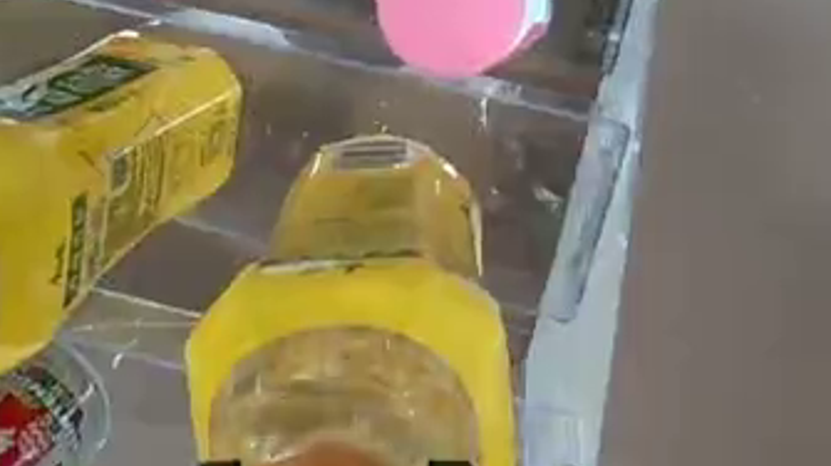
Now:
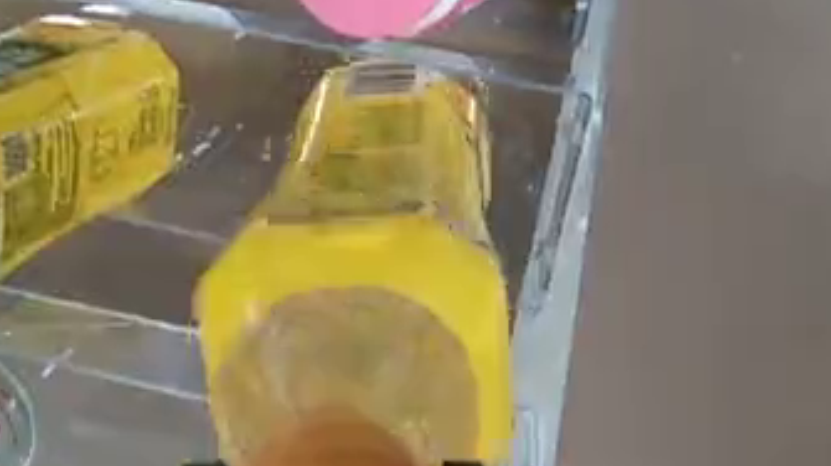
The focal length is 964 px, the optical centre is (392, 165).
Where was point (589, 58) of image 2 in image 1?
[621, 88]
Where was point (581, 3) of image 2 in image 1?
[613, 34]
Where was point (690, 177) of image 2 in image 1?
[706, 199]
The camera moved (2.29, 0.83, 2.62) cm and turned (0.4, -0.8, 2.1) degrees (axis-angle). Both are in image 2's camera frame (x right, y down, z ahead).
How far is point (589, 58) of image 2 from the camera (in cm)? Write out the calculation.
Match in image 1: (621, 88)
Lens distortion: small
With the camera's turn undone = (621, 88) rotated by (-0.4, 0.8, -2.1) degrees = (632, 86)
Shift in x = 632 - 589 = 43 px
Pixels from centre = 632 - 392 = 240 px
Depth = (focal length * move right - pixels from centre * move ahead) / shift = (964 * 2.29 - 240 * 2.62) / 43 = (2207.56 - 628.8) / 43 = 1578.76 / 43 = 36.7 cm
